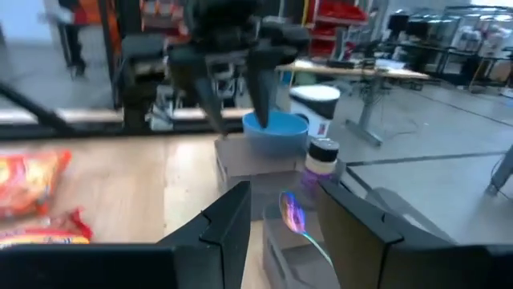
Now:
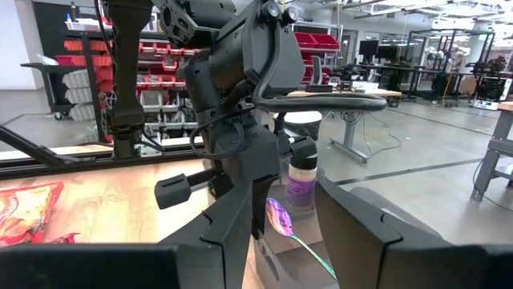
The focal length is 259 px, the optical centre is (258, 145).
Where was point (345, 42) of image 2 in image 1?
[373, 14]
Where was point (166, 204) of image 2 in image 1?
moved
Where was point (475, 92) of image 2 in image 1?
[508, 79]
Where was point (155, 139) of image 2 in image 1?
[167, 109]
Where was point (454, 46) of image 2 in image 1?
[493, 26]
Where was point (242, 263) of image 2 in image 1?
on the gripper
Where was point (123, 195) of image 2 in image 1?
[131, 169]
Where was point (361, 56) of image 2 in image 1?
[389, 32]
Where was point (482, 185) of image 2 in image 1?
[499, 180]
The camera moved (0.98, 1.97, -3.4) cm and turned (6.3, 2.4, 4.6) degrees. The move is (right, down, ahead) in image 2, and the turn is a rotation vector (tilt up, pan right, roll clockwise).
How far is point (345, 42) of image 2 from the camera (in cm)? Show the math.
Same point in image 1: (373, 14)
Lens distortion: small
Corrected for the turn = (373, 14) rotated by (-6.3, -2.4, -4.6) degrees = (346, 42)
Shift in x = 346 - 345 = 1 px, too small to triangulate
Estimated depth ~ 536.2 cm
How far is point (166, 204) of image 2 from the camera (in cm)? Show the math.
Same point in image 1: it moved, so can't triangulate
Estimated depth ~ 24.3 cm
